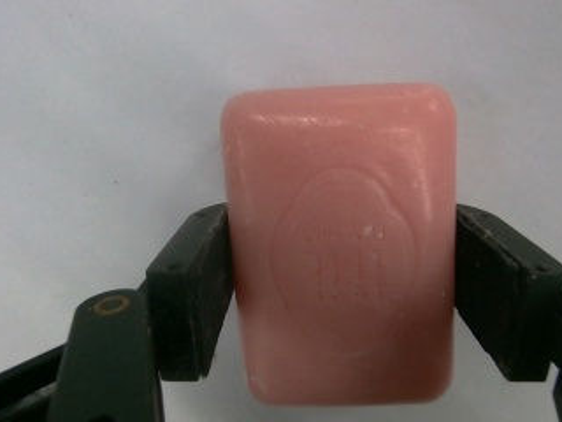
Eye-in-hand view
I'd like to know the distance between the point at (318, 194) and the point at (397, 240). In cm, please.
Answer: Best guess: 1.8 centimetres.
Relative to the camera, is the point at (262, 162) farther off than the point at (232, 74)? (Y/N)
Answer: N.
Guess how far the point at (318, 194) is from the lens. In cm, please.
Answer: About 7.4 centimetres from the camera.
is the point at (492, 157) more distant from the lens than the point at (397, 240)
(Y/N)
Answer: Y.
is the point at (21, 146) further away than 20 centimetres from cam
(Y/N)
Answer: N.
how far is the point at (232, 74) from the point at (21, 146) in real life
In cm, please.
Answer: Approximately 6.6 centimetres.
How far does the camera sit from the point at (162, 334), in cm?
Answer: Depth: 6.8 centimetres.
